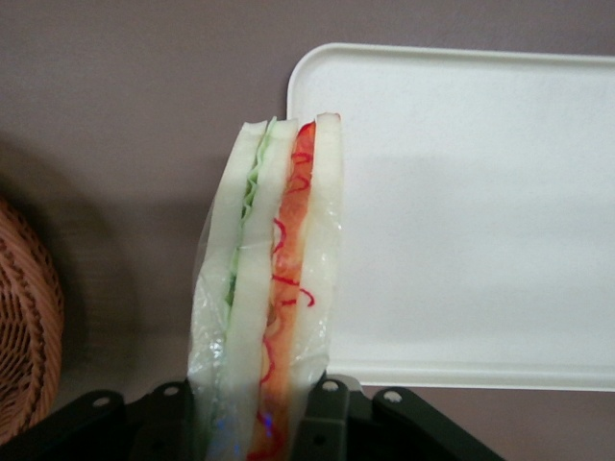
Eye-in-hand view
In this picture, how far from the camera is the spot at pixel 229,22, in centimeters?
26.2 centimeters.

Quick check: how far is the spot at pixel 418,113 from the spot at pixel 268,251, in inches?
7.5 inches.

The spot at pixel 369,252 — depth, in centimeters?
30.0 centimeters.

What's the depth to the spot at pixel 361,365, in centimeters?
32.4 centimeters.

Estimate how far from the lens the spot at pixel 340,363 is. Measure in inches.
12.7 inches.

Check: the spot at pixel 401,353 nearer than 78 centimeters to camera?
Yes.

